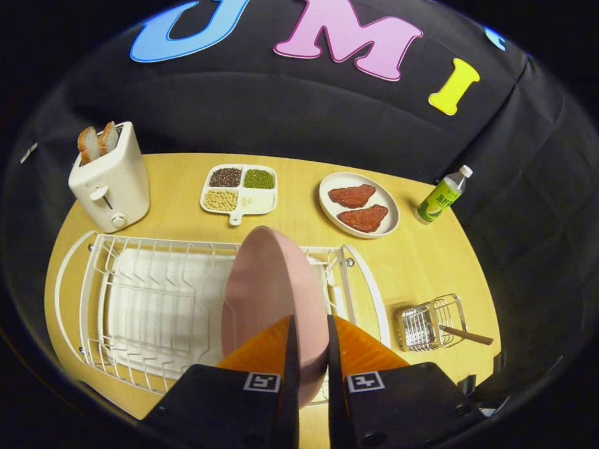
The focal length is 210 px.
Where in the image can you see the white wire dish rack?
[152, 303]

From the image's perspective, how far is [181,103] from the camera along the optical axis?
36.4 cm

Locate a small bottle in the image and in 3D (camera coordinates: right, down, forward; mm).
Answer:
[443,196], at (339, -82, 419)

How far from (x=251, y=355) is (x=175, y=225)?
12.75 inches

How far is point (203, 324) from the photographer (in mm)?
239

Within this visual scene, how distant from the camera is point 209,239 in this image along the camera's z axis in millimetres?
332

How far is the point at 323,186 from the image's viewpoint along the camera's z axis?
46.1 centimetres

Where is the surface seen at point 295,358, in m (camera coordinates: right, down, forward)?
(-0.003, 0.073, 0.082)

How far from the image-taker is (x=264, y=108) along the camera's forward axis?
1.438 ft

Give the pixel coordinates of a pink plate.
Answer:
[271, 290]

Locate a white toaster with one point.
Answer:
(111, 182)

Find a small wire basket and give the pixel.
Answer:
(430, 322)

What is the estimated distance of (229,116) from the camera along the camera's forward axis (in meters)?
0.437

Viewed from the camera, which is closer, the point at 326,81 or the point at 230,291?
the point at 230,291

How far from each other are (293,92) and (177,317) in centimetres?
55.5

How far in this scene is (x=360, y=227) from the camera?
1.347ft

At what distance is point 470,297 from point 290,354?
0.537 m

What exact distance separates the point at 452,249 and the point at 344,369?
1.822 feet

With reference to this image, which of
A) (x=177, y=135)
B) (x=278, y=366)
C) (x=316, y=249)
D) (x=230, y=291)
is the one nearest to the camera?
(x=278, y=366)

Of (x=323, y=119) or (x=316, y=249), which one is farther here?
(x=323, y=119)

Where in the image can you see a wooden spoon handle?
(465, 335)

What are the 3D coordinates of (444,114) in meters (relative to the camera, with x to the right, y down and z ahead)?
(0.478, -0.439, 0.504)

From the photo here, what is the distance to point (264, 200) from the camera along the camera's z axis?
401 mm
